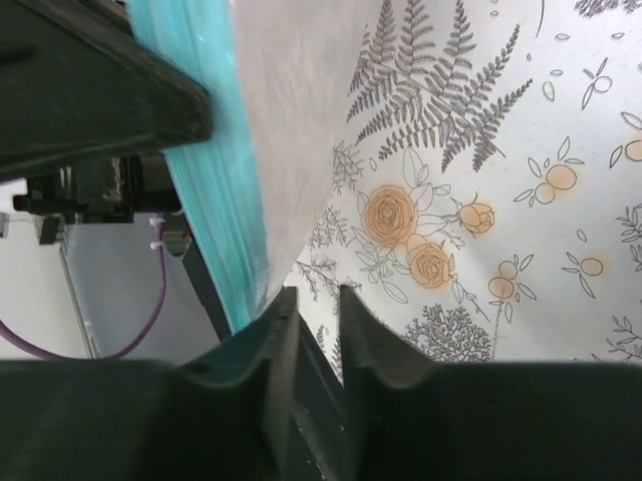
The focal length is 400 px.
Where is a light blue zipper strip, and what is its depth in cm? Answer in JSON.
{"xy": [188, 32], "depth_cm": 8.2}
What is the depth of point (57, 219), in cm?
83.7
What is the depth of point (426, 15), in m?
0.224
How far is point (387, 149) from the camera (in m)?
0.248
